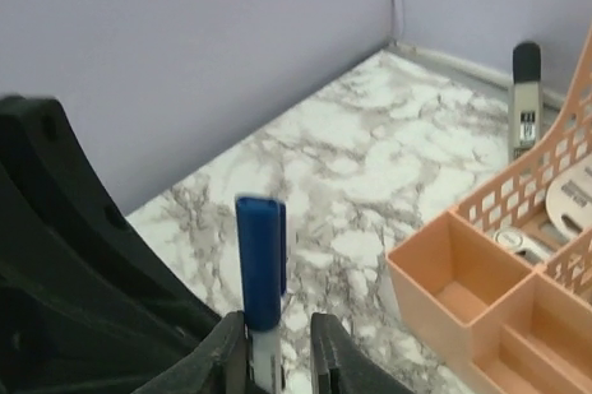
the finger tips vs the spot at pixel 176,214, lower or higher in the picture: Lower
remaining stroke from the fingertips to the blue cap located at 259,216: 9 millimeters
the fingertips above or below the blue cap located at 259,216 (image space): Below
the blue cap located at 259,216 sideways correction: Left: 4 millimeters
